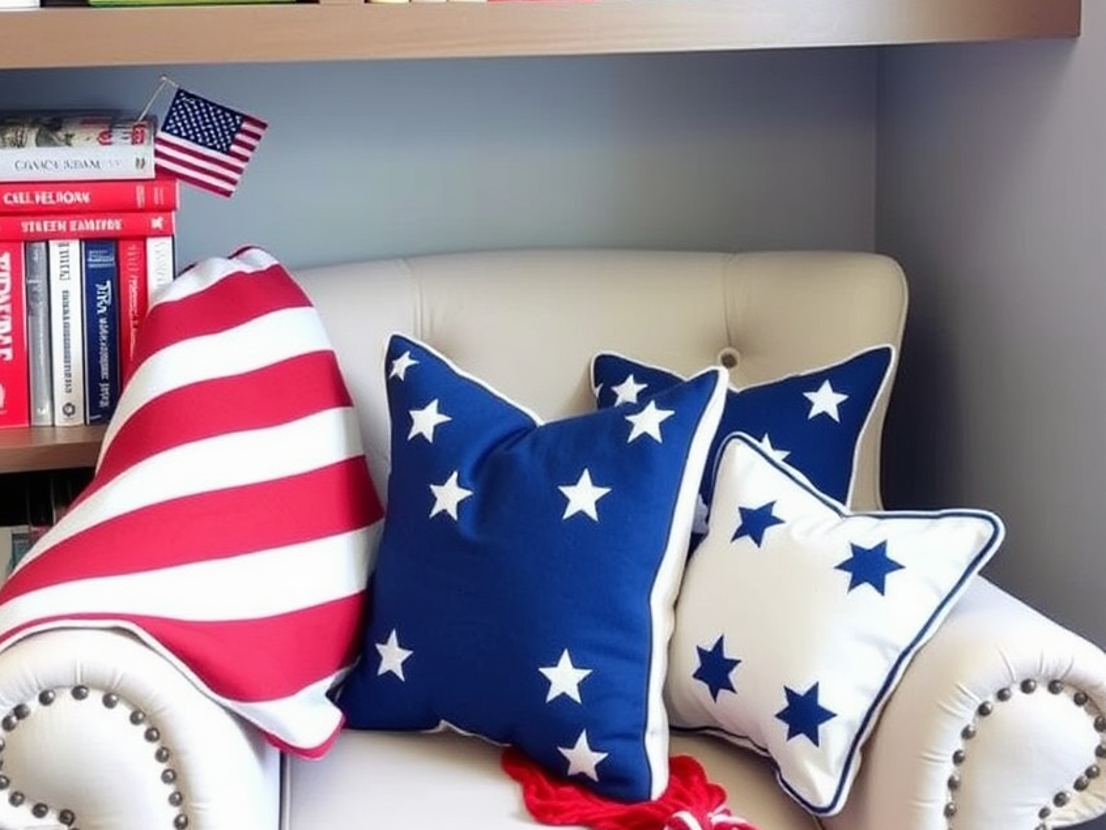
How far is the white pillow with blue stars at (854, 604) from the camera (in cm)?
145.5
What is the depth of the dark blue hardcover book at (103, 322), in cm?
169.0
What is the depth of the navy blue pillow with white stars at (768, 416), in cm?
171.0
